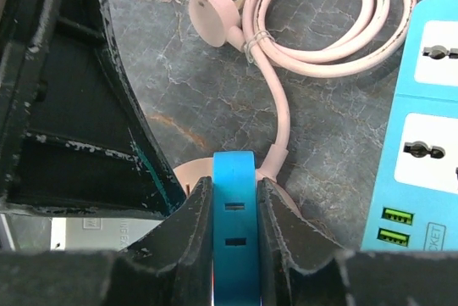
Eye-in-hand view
[request] Moving the teal power strip at x=447, y=125 the least distance sideways to touch a side border, which border, left or right, would it touch?
[reply] right
[request] If the blue plug at x=234, y=236 were mistakenly moved to exactly where the teal power strip at x=447, y=125 is, would it shift to the right or left?
[reply] right
[request] If the photo were a map with north at the top, would the blue plug at x=234, y=236 be south of the teal power strip at x=447, y=125?
[reply] yes
